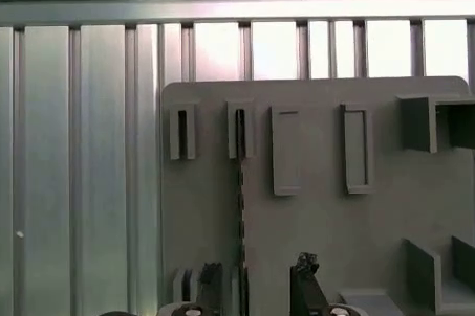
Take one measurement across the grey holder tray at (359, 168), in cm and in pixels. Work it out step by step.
True span ≈ 21.0 cm
Opposite edges: (162, 214), (473, 207)
Apparent span = √((473 − 162)² + (214 − 207)²) = 311 px
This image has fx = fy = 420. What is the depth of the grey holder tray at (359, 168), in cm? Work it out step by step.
Distance = focal length × true span ÷ apparent span = 420 × 21.0 ÷ 311 = 28.4 cm
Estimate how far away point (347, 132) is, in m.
0.27
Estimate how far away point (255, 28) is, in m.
0.29
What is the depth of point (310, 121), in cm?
27.8
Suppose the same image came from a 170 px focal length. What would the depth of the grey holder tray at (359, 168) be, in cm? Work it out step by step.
Distance = focal length × true span ÷ apparent span = 170 × 21.0 ÷ 311 = 11.5 cm
